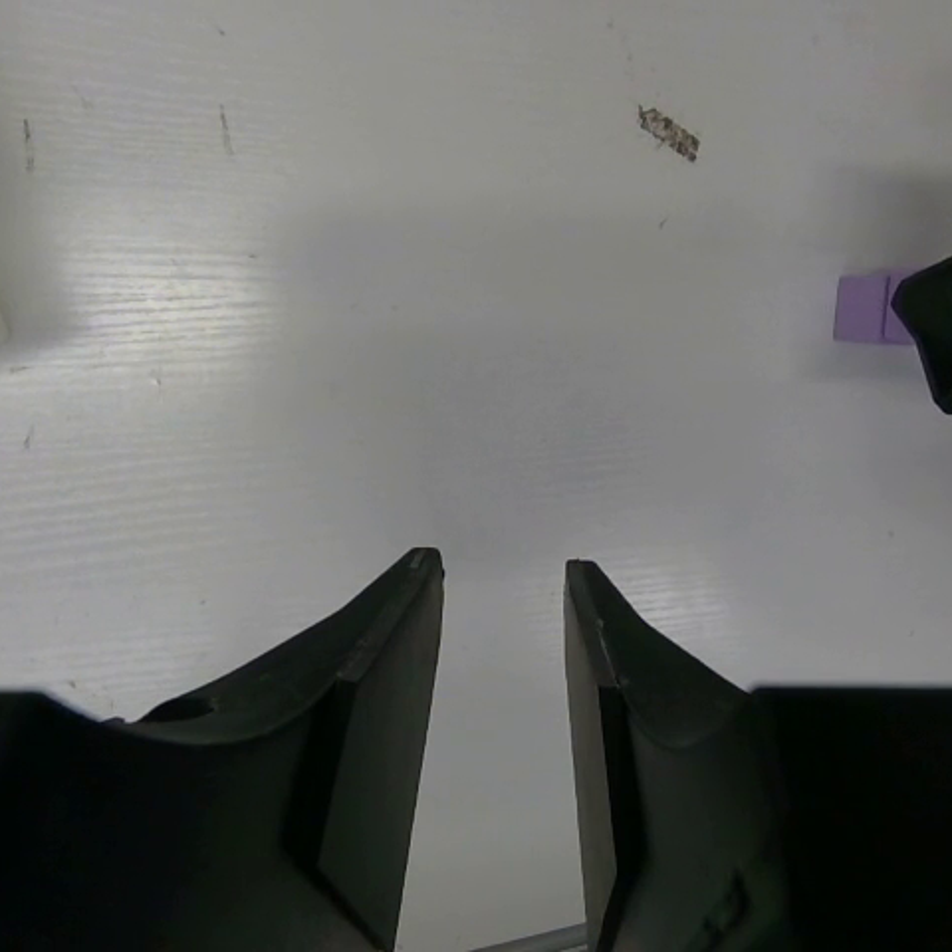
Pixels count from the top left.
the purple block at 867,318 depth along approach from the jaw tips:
19.7 centimeters
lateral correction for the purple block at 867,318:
15.6 centimeters to the right
